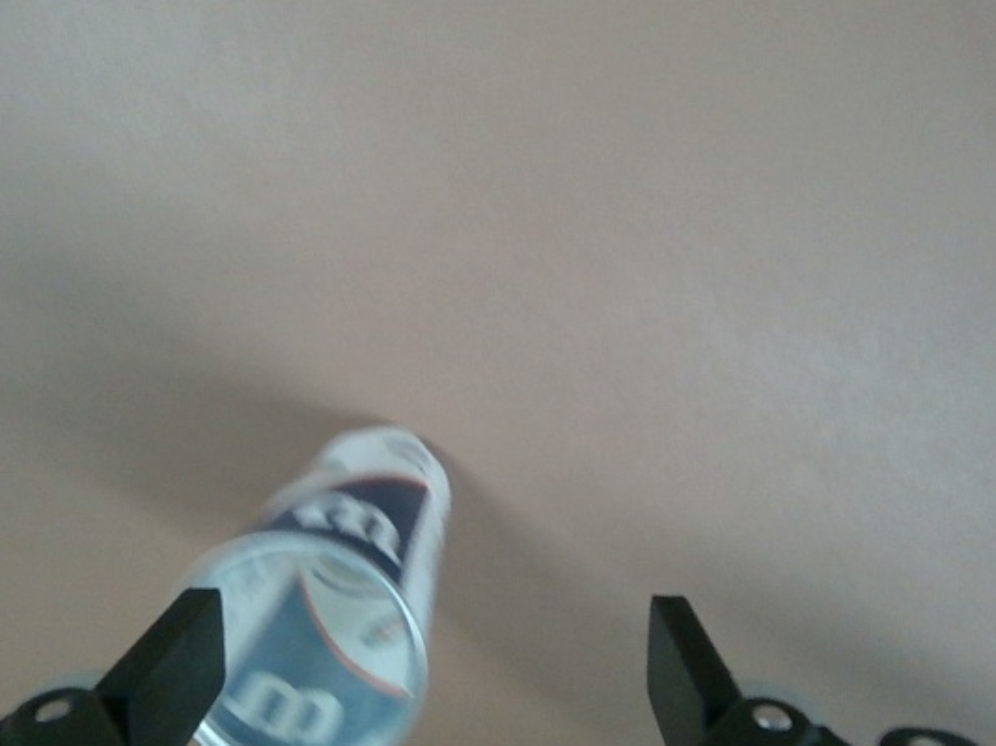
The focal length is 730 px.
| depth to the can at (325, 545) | 23 cm. |
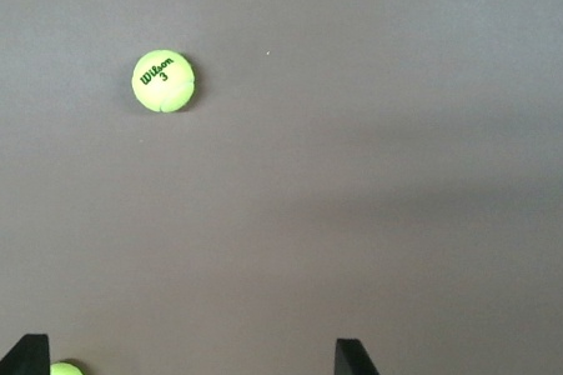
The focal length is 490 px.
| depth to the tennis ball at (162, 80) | 51 cm. |
